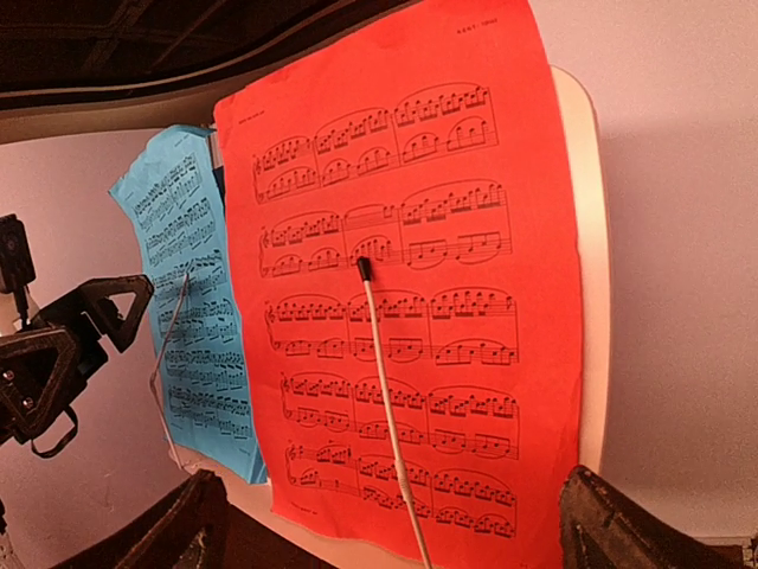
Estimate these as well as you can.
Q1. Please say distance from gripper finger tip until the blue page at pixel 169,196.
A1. 31.9 cm in a straight line.

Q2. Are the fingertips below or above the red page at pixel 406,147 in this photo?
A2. In the photo, the fingertips are below the red page at pixel 406,147.

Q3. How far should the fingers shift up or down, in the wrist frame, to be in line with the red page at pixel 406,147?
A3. 7.1 cm up in the wrist view.

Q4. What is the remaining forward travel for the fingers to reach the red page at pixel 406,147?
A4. Around 13.3 cm forward.

